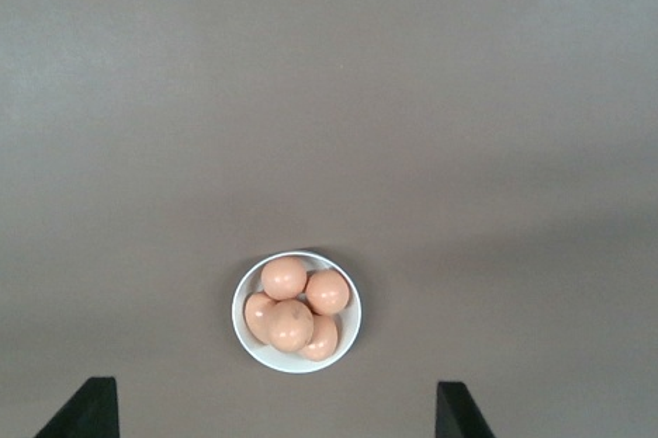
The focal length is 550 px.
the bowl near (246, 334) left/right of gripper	left
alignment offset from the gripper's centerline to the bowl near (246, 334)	left: 5.2 centimeters; down: 11.2 centimeters
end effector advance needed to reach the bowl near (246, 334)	33.8 centimeters
